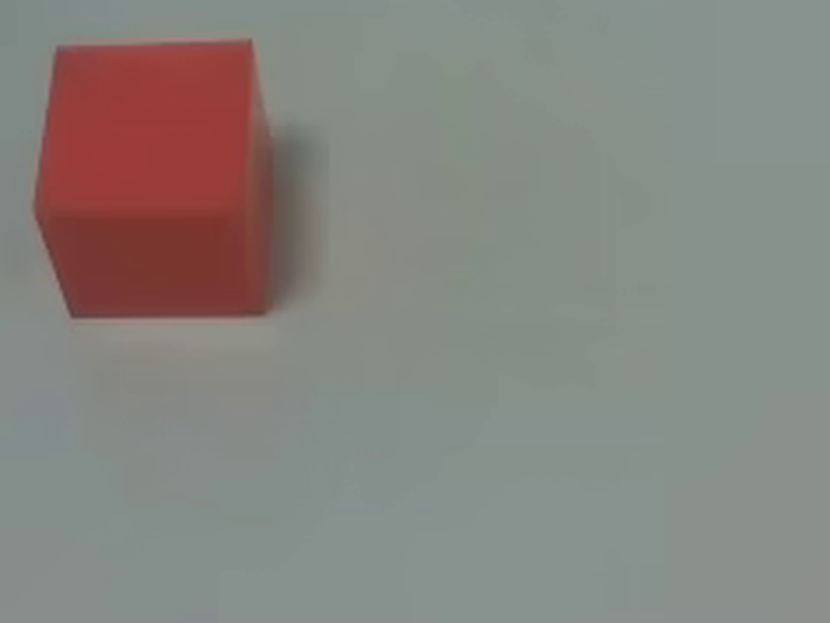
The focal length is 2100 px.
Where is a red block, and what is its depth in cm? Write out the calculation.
Location: (152, 211)
Endpoints: (154, 47), (154, 313)
Span in the image = 313 - 47 = 266 px
Physical span ≈ 5.3 cm
Distance = focal length * physical span / span in the image = 2100 * 5.3 / 266 = 41.8 cm
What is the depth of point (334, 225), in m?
0.43
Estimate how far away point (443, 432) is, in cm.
39.9
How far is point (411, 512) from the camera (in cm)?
38.8
